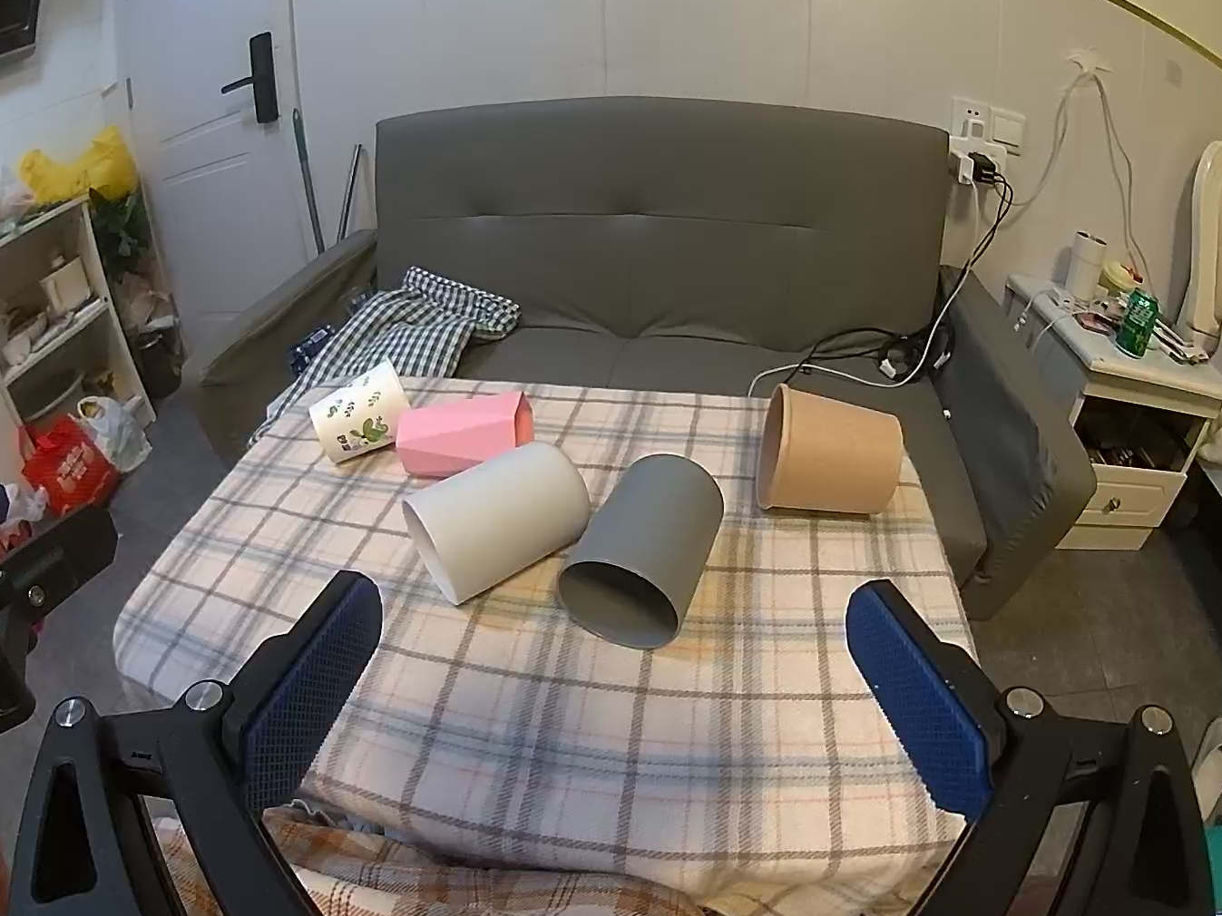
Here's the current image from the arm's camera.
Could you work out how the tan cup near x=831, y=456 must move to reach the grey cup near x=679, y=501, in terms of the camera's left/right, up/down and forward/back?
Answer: left: 10.3 cm, then down: 2.2 cm, then back: 3.3 cm
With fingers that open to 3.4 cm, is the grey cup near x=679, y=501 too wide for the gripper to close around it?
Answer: yes
